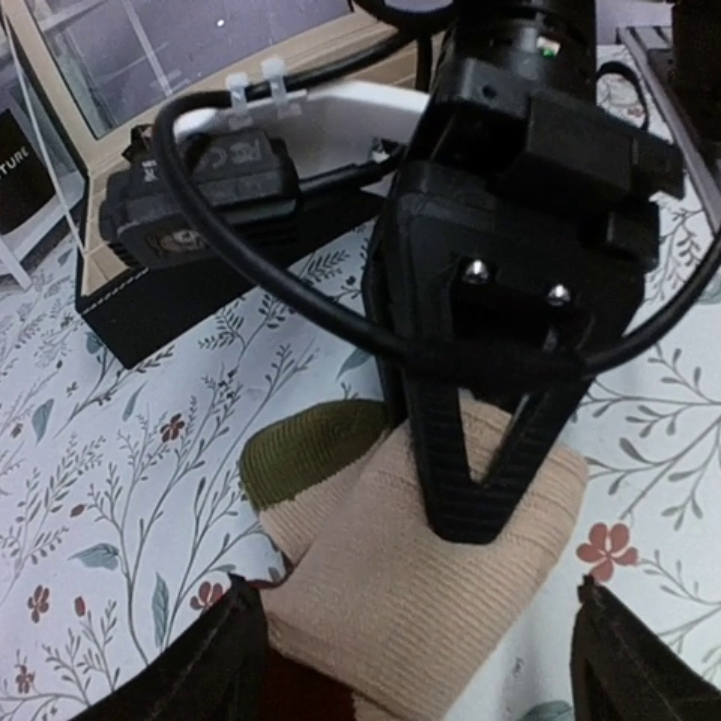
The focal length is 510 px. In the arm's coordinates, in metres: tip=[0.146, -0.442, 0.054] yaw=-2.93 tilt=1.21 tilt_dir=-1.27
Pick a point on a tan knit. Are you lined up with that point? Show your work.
Tan knit: pixel (391, 609)
Spot straight below the gripper: (423, 620)
Offset right in the picture ≈ -0.007 m
Offset up in the picture ≈ 0.001 m
Picture right, in the arm's axes = (cos(yaw), sin(yaw)) = (cos(-2.93), sin(-2.93)) = (-0.978, -0.210)
Picture up, in the arm's axes = (-sin(yaw), cos(yaw)) = (0.210, -0.978)
Move = offset right × picture right + offset up × picture up = -0.007 × (-0.978, -0.210) + 0.001 × (0.210, -0.978) = (0.007, 0.000) m
Target = tip + move = (0.146, -0.442) + (0.007, 0.000) = (0.153, -0.442) m
Length of the move = √(0.007² + 0.000²) = 0.007 m
Lined up (within 0.02 m)? 0.007 < 0.02, so yes
